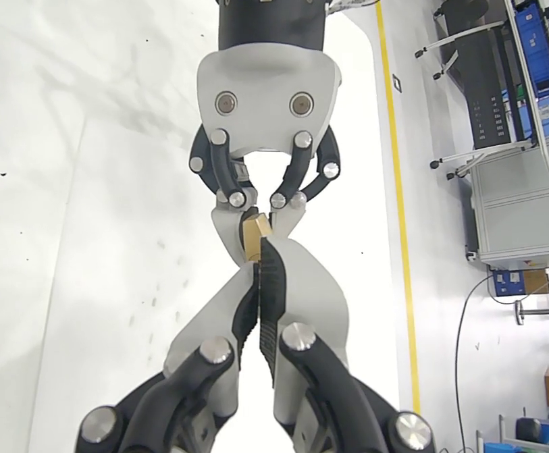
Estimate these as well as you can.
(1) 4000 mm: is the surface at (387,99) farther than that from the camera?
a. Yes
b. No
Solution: b. No
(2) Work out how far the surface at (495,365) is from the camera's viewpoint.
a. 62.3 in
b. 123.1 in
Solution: b. 123.1 in
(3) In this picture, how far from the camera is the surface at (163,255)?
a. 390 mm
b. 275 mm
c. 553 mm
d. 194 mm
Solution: b. 275 mm
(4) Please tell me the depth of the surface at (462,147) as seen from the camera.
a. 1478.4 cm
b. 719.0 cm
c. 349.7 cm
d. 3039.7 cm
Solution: c. 349.7 cm
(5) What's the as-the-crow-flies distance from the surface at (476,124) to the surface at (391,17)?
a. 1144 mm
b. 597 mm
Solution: a. 1144 mm
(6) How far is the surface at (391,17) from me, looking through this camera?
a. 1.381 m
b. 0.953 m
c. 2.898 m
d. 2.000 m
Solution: c. 2.898 m
